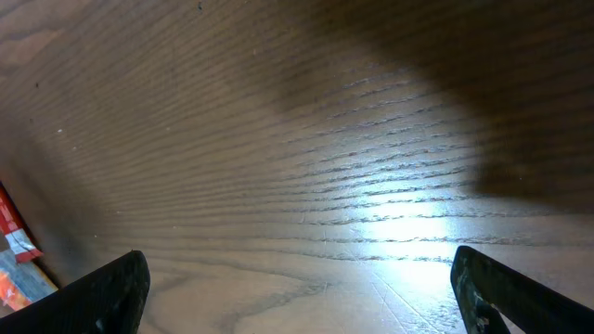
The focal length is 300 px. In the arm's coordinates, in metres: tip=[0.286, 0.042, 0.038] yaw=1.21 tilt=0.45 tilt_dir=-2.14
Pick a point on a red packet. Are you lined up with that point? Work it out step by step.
Red packet: pixel (25, 250)
Going straight down, the gripper lands at: (343, 206)
Gap right in the image: about -0.342 m
Gap up in the image: about -0.127 m
Image right, in the arm's axes = (cos(yaw), sin(yaw)) = (cos(1.21), sin(1.21)) = (0.353, 0.936)
Image up, in the arm's axes = (-sin(yaw), cos(yaw)) = (-0.936, 0.353)
Move = gap right * image right + gap up * image up = -0.342 * (0.353, 0.936) + (-0.127) * (-0.936, 0.353) = (-0.002, -0.365) m
Goal = tip + move = (0.286, 0.042) + (-0.002, -0.365) = (0.284, -0.323) m
Length of the move = sqrt((-0.002)^2 + (-0.365)^2) = 0.365 m
Lined up (within 0.02 m)? 0.365 >= 0.02, so no
